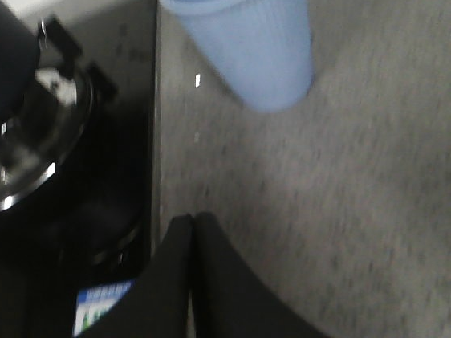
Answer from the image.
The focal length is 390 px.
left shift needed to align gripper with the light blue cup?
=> No
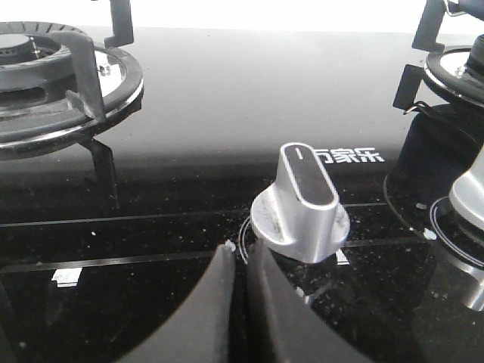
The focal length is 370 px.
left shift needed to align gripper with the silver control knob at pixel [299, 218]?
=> No
